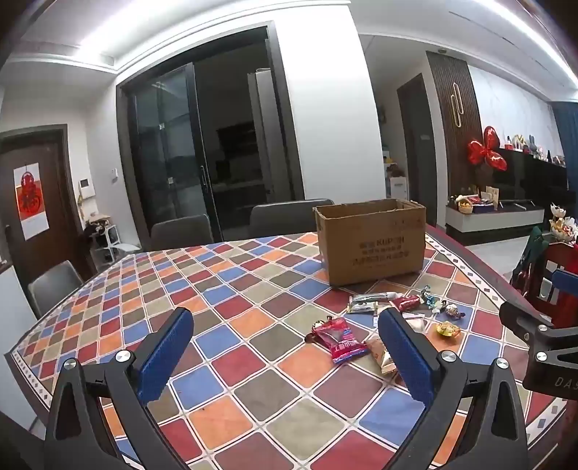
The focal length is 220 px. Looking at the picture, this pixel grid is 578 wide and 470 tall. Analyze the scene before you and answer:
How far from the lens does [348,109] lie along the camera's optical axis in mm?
1332

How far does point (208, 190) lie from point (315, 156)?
0.869 m

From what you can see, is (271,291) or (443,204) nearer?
(271,291)

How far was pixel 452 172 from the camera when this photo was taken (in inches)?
79.82

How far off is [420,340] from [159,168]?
6.887 ft

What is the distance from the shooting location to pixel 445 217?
7.225 feet

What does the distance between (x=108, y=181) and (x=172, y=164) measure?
76.2cm

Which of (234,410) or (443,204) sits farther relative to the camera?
(443,204)

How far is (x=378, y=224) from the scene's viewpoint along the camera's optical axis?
42.2 cm

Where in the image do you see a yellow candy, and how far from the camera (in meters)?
(447, 330), 0.259 meters

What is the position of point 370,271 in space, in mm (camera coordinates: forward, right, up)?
(453, 175, -78)

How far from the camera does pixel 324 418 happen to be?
0.196 m

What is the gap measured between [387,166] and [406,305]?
3.826 metres

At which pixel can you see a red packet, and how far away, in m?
(339, 338), 0.302 m

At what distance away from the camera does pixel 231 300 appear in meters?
0.478

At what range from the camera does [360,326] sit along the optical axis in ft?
1.122

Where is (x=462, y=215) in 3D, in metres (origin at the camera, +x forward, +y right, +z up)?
(1.827, 1.819, 0.228)

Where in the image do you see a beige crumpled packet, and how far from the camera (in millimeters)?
(379, 353), 252 millimeters

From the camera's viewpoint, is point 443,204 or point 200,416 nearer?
point 200,416

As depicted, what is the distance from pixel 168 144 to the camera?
1.604 metres
